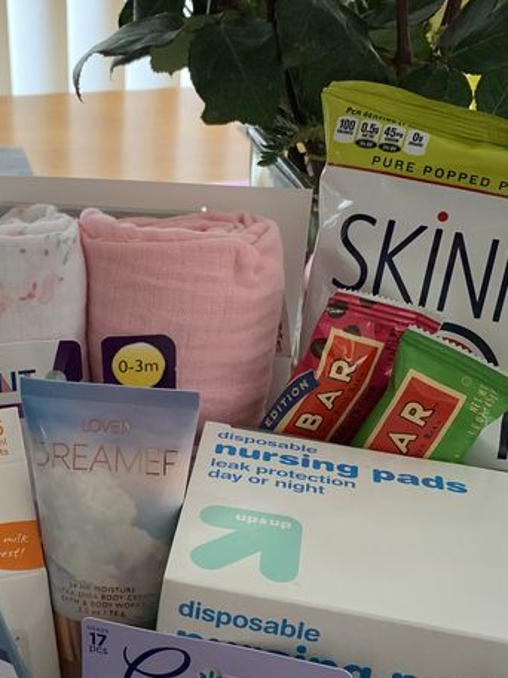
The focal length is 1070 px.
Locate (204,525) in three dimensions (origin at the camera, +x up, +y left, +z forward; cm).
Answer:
(-8, 2, 45)

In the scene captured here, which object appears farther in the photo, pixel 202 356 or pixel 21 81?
pixel 21 81

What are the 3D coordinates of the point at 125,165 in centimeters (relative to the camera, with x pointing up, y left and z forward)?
(20, 15, 123)

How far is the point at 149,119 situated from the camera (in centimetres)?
140

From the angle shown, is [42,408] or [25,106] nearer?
[42,408]

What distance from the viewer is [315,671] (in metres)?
0.40

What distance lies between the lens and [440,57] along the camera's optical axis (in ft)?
1.81

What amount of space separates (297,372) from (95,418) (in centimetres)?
11

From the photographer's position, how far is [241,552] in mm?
437

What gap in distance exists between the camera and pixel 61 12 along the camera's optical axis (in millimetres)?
1914

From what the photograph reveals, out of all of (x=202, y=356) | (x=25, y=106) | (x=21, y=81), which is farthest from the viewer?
(x=21, y=81)

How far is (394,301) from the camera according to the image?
0.55 meters

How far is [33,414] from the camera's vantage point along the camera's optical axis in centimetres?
47

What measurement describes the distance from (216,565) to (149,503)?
0.20 ft

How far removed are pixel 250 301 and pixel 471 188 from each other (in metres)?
0.12

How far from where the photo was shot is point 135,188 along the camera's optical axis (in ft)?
1.88

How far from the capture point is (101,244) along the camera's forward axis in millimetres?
512

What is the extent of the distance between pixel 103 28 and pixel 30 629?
1658mm

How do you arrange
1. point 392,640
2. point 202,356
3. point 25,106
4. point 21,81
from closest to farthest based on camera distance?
point 392,640
point 202,356
point 25,106
point 21,81

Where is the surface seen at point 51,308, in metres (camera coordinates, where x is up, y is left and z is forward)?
(0.01, 0.10, 0.50)

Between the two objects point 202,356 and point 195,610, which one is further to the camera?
point 202,356

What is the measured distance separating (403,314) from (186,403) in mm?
124

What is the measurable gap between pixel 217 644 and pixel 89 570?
104mm
